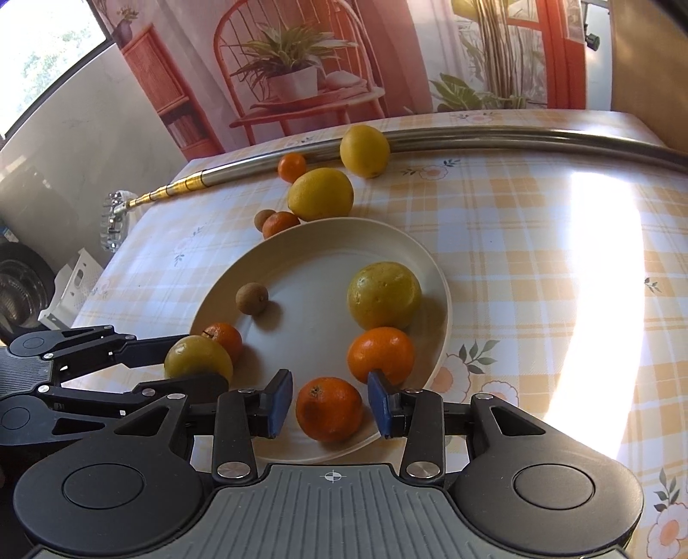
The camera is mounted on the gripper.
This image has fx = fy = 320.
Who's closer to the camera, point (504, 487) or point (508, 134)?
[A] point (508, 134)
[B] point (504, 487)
[B] point (504, 487)
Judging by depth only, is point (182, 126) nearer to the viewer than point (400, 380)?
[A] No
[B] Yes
[A] No
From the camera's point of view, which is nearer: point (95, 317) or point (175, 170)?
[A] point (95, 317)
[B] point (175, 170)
[A] point (95, 317)
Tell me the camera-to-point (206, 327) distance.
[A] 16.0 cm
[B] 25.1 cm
[B] 25.1 cm
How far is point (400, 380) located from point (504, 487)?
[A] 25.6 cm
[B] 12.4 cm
[B] 12.4 cm
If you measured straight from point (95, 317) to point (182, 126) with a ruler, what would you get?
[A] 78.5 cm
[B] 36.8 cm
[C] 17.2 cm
[A] 78.5 cm
